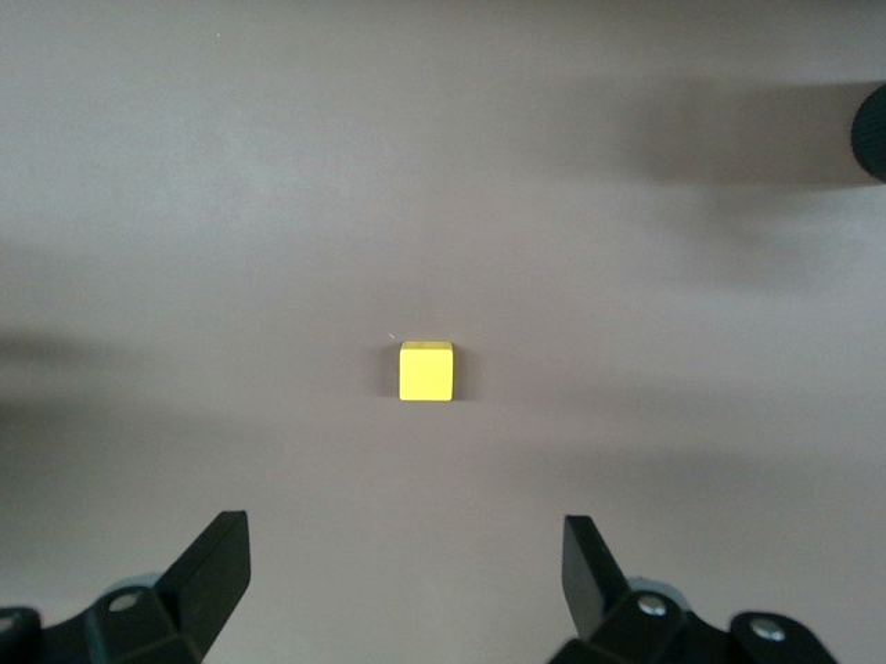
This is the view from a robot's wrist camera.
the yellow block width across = 4.9 cm
